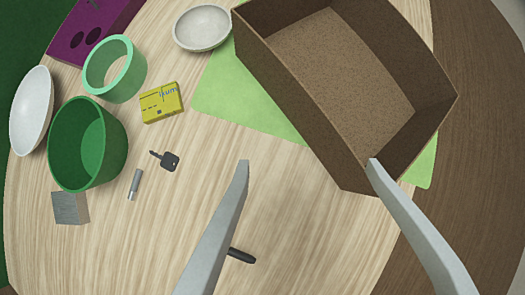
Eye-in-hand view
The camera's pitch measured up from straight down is 6 degrees.
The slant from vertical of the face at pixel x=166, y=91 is 90 degrees.
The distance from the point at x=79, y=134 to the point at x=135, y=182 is 13 centimetres.
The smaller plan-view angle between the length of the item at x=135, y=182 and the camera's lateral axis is 69 degrees.
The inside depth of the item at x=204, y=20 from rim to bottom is 2 centimetres.
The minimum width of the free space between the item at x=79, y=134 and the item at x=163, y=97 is 3 centimetres.
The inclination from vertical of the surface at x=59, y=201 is 90 degrees.
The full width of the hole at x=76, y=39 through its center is 4 centimetres.
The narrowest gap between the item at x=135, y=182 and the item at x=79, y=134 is 2 centimetres.
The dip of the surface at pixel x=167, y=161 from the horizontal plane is 1 degree.
